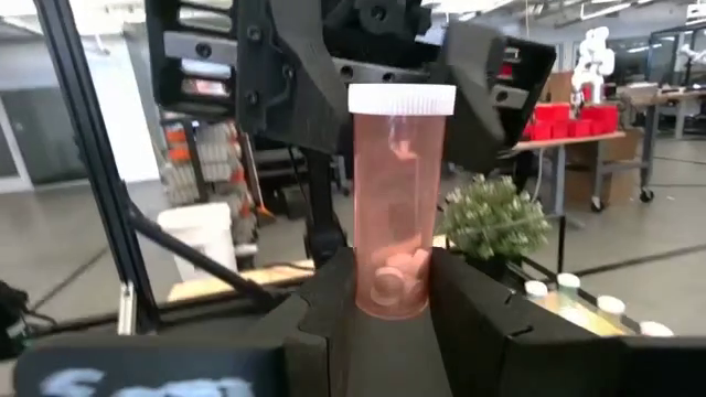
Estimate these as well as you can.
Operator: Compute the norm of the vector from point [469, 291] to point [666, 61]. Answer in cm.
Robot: 614.3 cm.
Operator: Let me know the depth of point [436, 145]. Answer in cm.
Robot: 8.8 cm.
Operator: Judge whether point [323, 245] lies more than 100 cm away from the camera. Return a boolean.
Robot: False
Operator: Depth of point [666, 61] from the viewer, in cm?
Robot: 445.9 cm.
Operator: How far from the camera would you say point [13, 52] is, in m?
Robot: 4.046 m.
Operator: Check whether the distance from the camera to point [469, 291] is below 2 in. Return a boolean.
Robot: False
